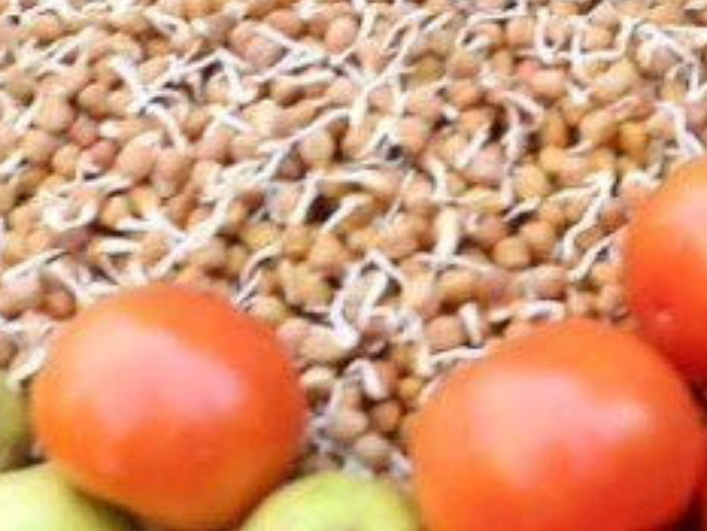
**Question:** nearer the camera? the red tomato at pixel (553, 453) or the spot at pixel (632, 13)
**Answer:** That would be the red tomato at pixel (553, 453).

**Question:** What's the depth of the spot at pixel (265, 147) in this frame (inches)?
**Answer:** Looks like 25.9 in.

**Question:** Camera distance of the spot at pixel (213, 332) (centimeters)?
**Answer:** Approximately 61.4 cm.

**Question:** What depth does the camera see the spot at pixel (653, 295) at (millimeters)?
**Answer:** Depth: 629 mm.

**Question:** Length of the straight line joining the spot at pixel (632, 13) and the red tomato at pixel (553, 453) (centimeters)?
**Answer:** About 15.1 cm, straight-line.

